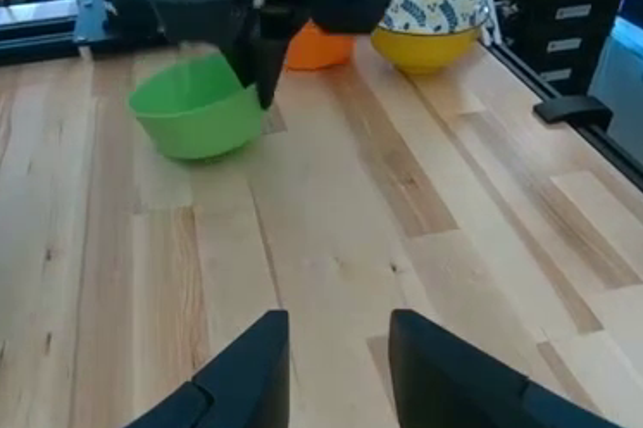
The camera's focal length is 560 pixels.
(1) In this picture, the green mini bowl located at (197, 113) is left of the gripper or right?
Solution: The green mini bowl located at (197, 113)? left.
(2) how far is the green mini bowl located at (197, 113) in front of gripper along the direction its pointing
[cm]
Solution: I'd say 33.2 centimetres.
(3) Where does the green mini bowl located at (197, 113) lie vertically with respect to the gripper's line of approach, according to the wrist camera (cm)?
Solution: 0.3 centimetres up relative to the gripper axis.
